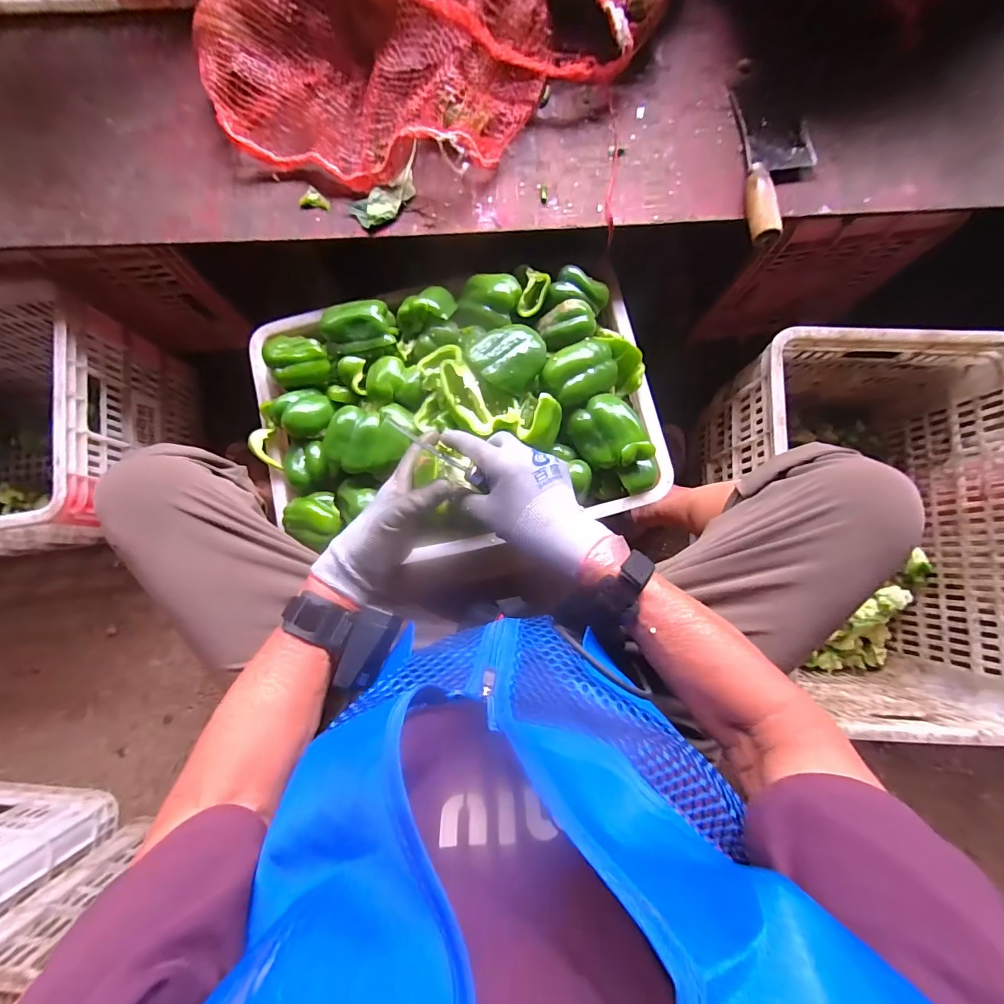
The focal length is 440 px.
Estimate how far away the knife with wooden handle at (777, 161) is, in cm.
52.7
